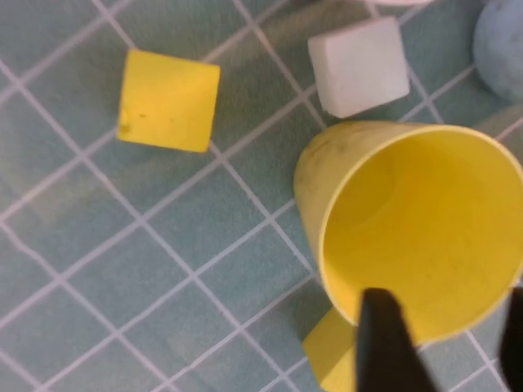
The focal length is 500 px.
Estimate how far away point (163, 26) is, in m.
0.230
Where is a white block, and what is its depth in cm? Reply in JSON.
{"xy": [359, 65], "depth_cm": 21.4}
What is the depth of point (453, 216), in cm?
20.3
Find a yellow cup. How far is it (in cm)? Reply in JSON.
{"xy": [417, 229], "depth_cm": 22.2}
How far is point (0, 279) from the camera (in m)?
0.243
